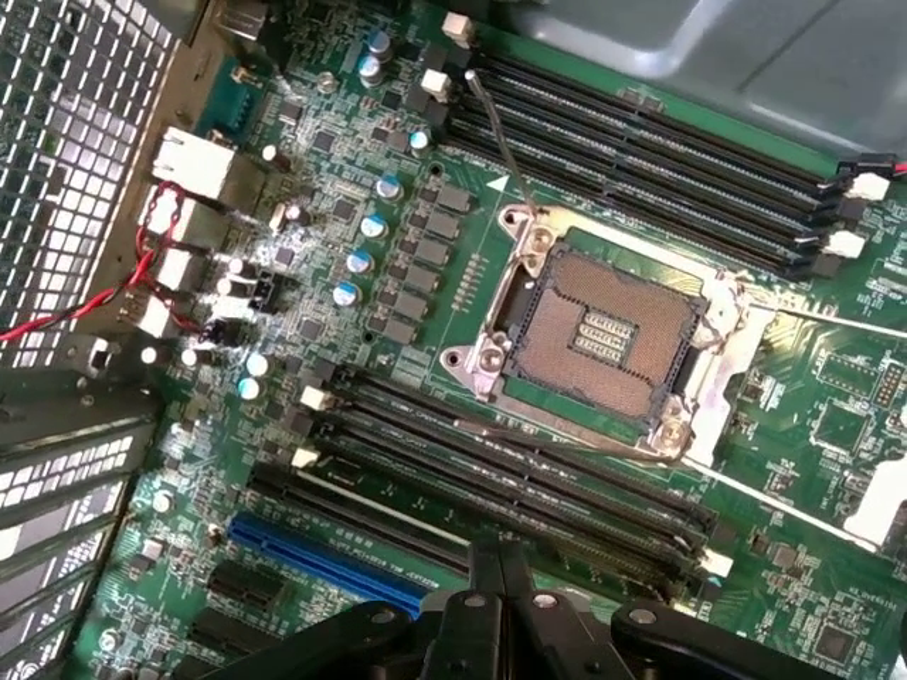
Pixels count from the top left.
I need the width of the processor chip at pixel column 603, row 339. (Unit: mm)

58 millimetres

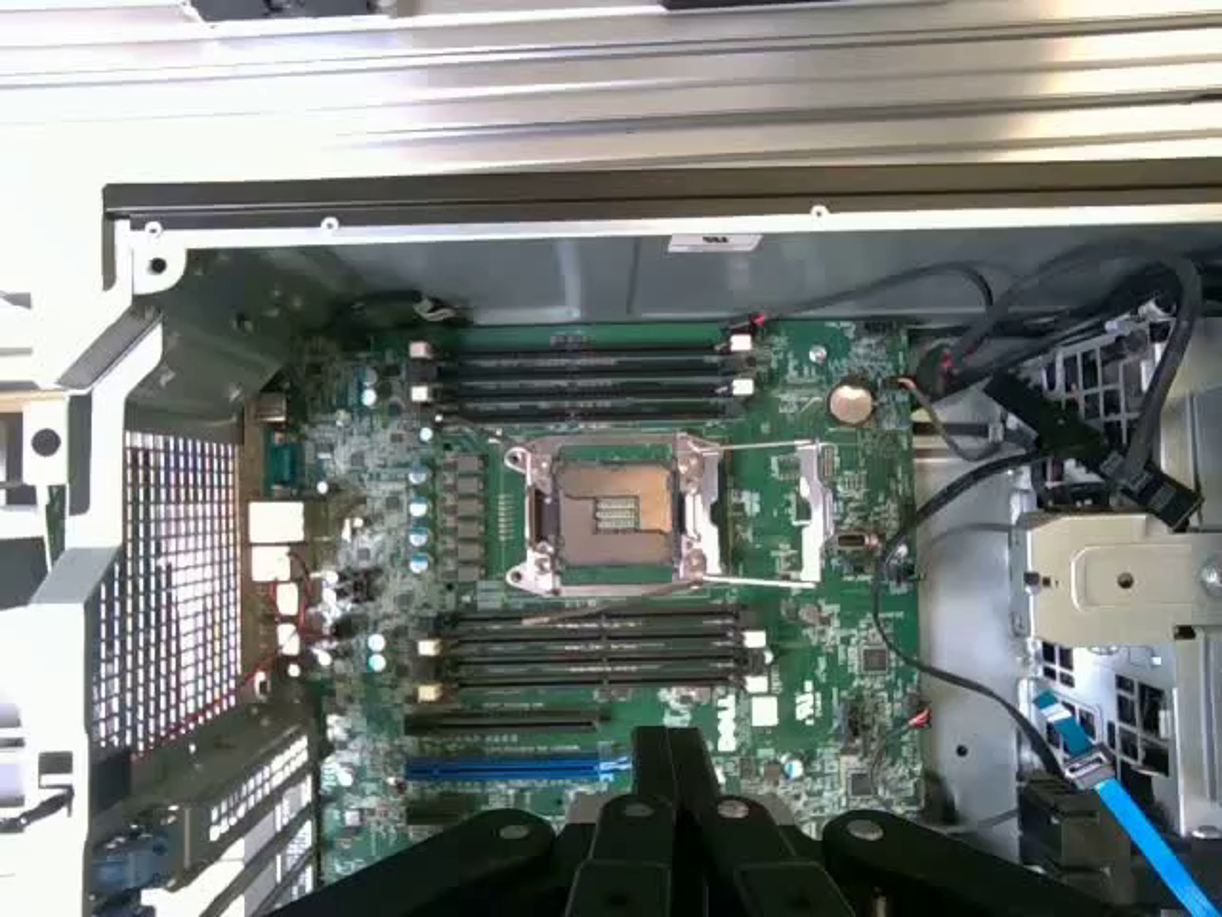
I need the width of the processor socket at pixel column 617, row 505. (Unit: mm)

87 millimetres

